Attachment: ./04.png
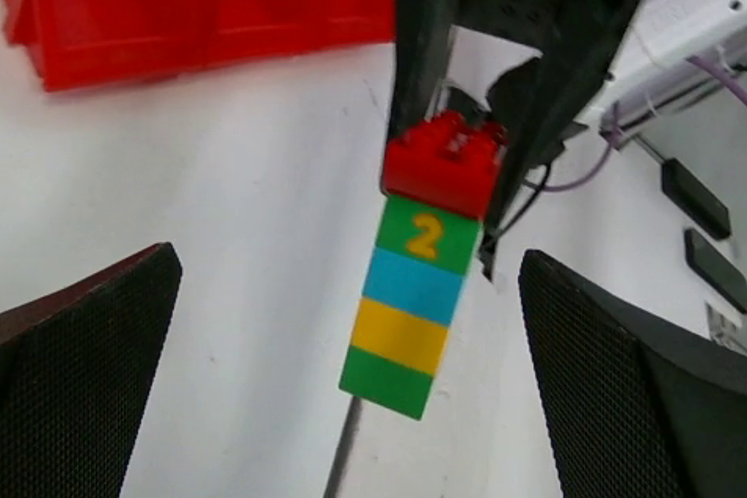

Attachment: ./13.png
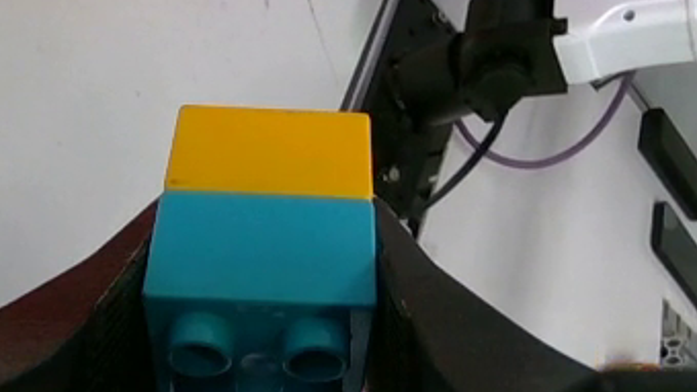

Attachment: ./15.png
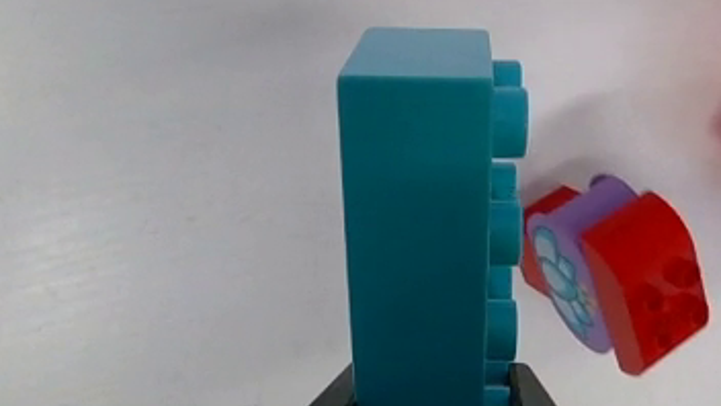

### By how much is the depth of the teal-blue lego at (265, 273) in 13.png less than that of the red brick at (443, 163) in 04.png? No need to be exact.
3 in

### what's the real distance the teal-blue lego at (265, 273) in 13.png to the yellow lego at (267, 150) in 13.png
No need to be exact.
1 in

